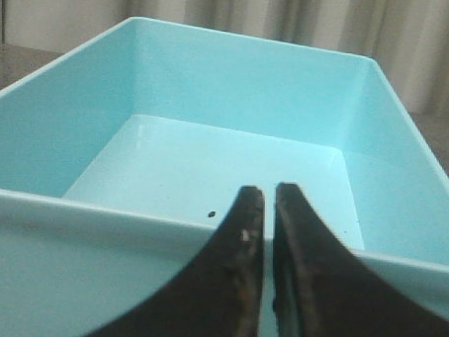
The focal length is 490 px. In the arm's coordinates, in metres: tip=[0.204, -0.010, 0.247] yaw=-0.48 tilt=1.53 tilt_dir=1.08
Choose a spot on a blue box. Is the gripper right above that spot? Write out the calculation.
Blue box: pixel (93, 169)
Going straight down, the gripper lands: below the image
Error right in the image ≈ -0.104 m
Error up in the image ≈ 0.245 m
Image right, in the arm's axes = (cos(yaw), sin(yaw)) = (cos(-0.48), sin(-0.48)) = (0.887, -0.462)
Image up, in the arm's axes = (-sin(yaw), cos(yaw)) = (0.462, 0.887)
Move = error right × image right + error up × image up = -0.104 × (0.887, -0.462) + 0.245 × (0.462, 0.887) = (0.021, 0.265) m
Target = tip + move = (0.204, -0.010) + (0.021, 0.265) = (0.225, 0.255) m
Distance to move = √(0.021² + 0.265²) = 0.266 m
Lined up (within 0.02 m)? 0.266 ≥ 0.02, so no
